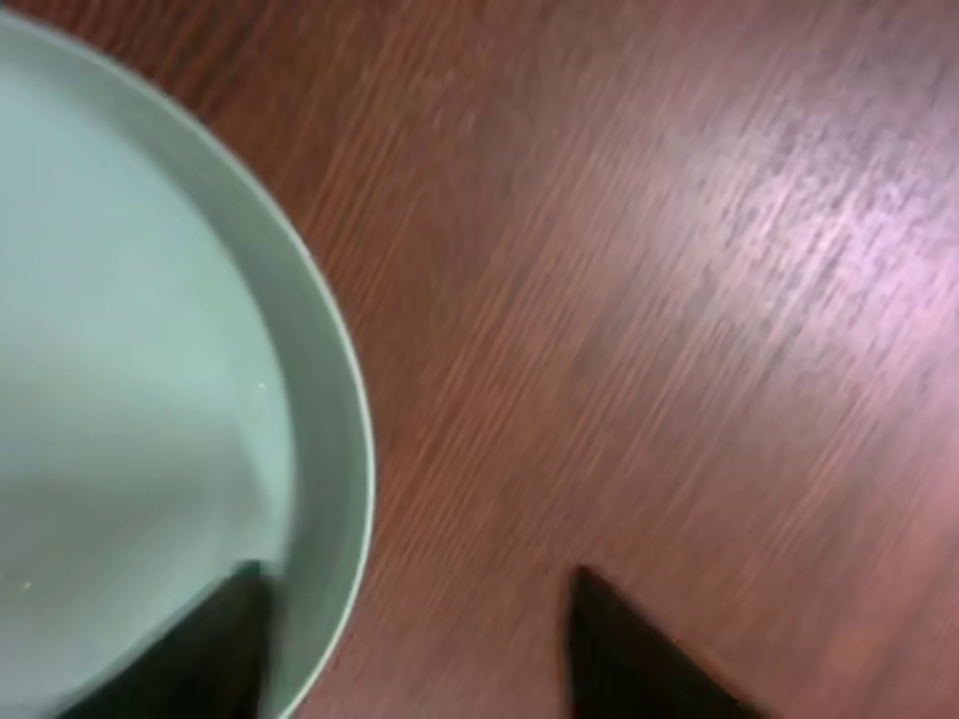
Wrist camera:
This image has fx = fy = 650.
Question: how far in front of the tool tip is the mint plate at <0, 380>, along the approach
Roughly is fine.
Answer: 7 cm

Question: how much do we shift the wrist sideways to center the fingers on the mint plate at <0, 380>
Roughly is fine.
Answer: left 10 cm

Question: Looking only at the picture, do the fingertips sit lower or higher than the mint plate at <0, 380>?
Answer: lower

